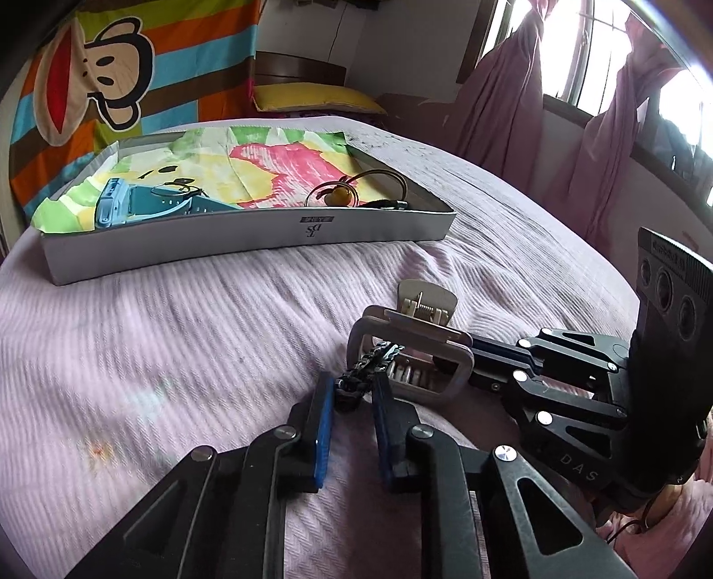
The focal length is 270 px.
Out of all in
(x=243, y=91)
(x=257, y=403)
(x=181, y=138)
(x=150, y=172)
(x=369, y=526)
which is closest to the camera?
(x=369, y=526)

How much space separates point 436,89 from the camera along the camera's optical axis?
98.7 cm

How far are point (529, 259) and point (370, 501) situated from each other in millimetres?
316

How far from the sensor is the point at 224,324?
0.120 m

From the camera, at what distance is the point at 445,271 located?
0.209m

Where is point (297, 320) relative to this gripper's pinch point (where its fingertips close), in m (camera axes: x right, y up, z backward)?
(-0.028, 0.030, -0.009)

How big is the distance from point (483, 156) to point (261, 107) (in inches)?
37.99

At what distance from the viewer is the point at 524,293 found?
225mm

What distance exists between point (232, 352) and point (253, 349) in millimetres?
10

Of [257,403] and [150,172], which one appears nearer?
[257,403]

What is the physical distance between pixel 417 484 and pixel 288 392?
64mm

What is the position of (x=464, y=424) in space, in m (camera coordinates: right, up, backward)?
(0.055, -0.056, -0.119)

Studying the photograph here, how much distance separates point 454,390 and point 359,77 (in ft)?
6.484

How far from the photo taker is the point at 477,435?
0.113 m

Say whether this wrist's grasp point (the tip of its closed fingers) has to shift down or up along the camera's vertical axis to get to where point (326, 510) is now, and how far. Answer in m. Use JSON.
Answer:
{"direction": "down", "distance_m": 0.029}

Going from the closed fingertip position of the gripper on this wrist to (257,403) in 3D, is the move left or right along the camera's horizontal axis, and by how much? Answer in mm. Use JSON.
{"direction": "left", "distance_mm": 37}

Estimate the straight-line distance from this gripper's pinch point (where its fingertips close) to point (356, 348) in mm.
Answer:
22

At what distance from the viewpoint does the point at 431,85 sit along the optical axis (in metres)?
0.998

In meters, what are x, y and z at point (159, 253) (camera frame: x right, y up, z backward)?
(-0.109, 0.033, -0.125)

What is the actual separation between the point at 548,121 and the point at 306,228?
112.8 centimetres

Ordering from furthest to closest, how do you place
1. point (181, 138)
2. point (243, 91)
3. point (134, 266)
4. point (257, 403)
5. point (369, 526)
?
point (243, 91), point (181, 138), point (134, 266), point (257, 403), point (369, 526)

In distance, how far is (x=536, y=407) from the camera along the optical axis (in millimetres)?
97

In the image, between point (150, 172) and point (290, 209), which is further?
point (150, 172)

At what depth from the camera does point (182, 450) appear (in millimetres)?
73

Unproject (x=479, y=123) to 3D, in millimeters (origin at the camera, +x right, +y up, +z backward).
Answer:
(537, 789, -863)

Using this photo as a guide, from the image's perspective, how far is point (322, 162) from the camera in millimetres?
334

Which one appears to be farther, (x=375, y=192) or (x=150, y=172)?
(x=375, y=192)
